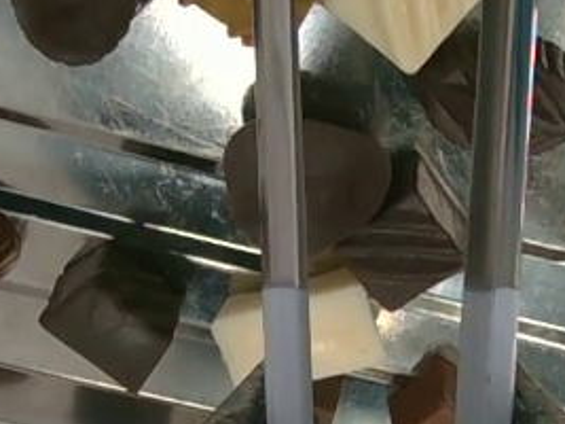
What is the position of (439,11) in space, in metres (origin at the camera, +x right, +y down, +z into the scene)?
(0.030, -0.038, 0.174)

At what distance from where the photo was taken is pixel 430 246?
0.195 meters

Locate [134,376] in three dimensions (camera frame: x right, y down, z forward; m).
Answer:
(-0.032, 0.036, 0.204)

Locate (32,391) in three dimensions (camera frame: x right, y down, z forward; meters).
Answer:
(-0.062, 0.046, 0.240)

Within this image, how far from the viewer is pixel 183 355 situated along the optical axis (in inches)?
9.21

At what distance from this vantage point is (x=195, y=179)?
213 millimetres

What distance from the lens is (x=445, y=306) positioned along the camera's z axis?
0.220m

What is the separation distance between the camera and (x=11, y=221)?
22.2 cm

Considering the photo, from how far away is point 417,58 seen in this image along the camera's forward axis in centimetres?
17.9

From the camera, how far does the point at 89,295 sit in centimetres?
20.1

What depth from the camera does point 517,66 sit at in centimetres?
10.9

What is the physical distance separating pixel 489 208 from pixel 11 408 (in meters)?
0.167

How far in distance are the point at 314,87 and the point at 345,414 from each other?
0.088m

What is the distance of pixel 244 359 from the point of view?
210 mm

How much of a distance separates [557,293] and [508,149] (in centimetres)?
11.7
